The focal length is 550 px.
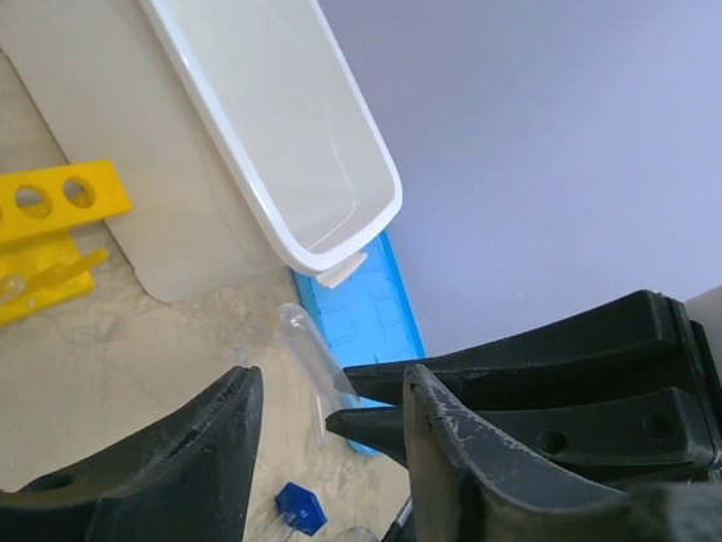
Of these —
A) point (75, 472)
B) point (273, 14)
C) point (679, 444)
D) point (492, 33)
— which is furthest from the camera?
point (492, 33)

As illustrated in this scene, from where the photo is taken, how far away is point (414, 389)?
0.413 ft

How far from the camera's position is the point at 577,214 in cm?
74.4

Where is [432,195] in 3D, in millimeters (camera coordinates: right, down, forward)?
(107, -112, 827)

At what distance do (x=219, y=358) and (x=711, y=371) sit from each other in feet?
1.427

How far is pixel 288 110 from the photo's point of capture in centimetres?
57.5

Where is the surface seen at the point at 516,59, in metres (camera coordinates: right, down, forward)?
(0.205, -0.279, 0.731)

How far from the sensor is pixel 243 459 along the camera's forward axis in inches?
4.93

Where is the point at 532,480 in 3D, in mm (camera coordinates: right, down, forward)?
(23, 28, 73)

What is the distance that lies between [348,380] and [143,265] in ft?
1.022

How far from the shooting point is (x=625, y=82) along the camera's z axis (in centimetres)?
68.1

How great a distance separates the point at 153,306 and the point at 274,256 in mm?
157

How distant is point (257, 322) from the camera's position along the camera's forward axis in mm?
590

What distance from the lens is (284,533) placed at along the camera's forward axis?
0.523 metres

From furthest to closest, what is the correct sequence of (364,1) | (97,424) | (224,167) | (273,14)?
(364,1)
(273,14)
(97,424)
(224,167)

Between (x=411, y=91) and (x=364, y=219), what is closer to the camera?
(x=364, y=219)

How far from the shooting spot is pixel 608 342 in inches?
7.45

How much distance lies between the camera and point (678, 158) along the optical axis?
0.676 m

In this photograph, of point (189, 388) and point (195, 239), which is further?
point (189, 388)

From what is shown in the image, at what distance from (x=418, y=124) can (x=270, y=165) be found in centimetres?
29.2

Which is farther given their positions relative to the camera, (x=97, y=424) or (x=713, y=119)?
(x=713, y=119)

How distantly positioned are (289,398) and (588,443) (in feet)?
1.479

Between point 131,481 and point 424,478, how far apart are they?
0.192ft
